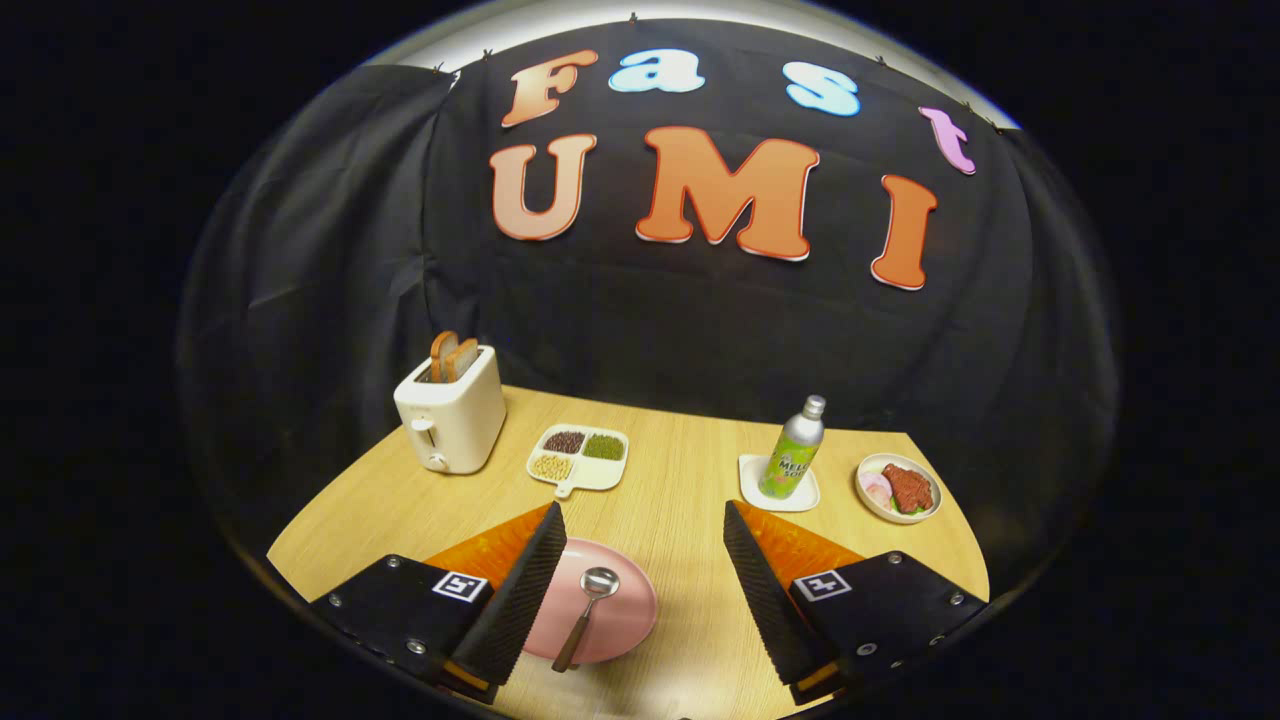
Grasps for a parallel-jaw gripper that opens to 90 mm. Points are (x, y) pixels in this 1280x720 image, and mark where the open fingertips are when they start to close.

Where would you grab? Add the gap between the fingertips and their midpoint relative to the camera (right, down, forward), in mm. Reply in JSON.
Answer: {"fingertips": [[572, 588], [628, 581]], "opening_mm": 63, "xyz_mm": [-52, 266, 285]}

